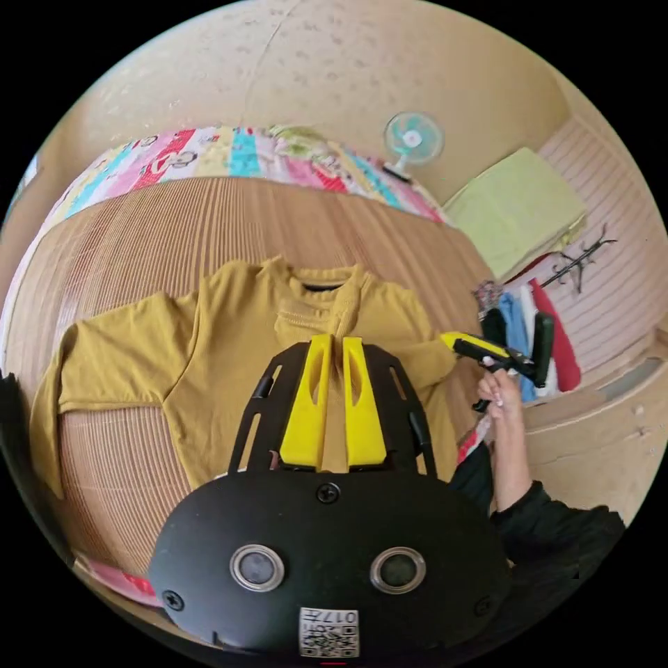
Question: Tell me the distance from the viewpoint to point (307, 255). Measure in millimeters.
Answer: 355 millimeters

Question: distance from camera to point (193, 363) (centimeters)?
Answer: 19.2 centimeters

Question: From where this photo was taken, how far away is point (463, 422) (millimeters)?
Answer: 339 millimeters

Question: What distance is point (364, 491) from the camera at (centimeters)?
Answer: 4.5 centimeters

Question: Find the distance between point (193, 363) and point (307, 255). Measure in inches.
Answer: 10.8 inches

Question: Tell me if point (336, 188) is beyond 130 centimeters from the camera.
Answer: no

